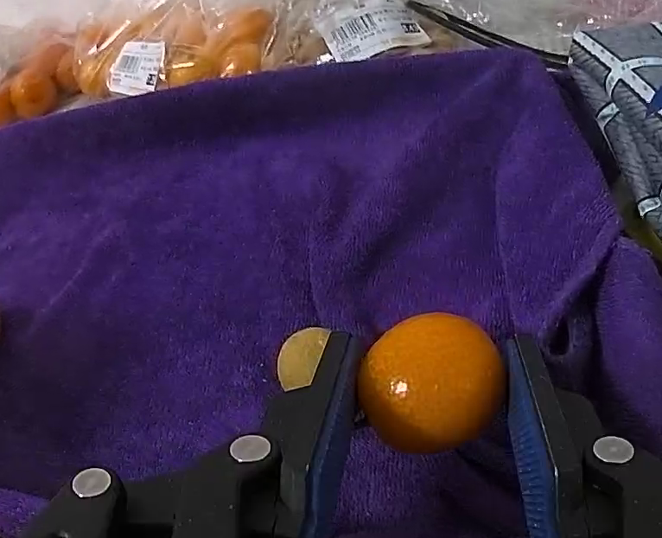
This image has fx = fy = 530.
distance camera point (512,48)
[A] 12.8 cm [B] 35.2 cm [C] 21.2 cm
[C] 21.2 cm

distance camera point (311,509)
[A] 14.5 cm [B] 3.8 cm [C] 2.0 cm [D] 7.5 cm
[D] 7.5 cm

distance camera point (102,24)
[A] 62.6 cm [B] 35.4 cm
[B] 35.4 cm

distance camera point (368,362)
[A] 27.0 cm [B] 11.4 cm [C] 17.5 cm
[B] 11.4 cm

distance camera point (187,48)
[A] 29.8 cm [B] 111.7 cm [C] 57.7 cm [D] 216.1 cm
[A] 29.8 cm

distance camera point (240,177)
[A] 24.3 cm [B] 16.6 cm
[A] 24.3 cm

please estimate depth for point (408,393)
[A] 7.0 cm [B] 10.6 cm [C] 15.9 cm
[B] 10.6 cm

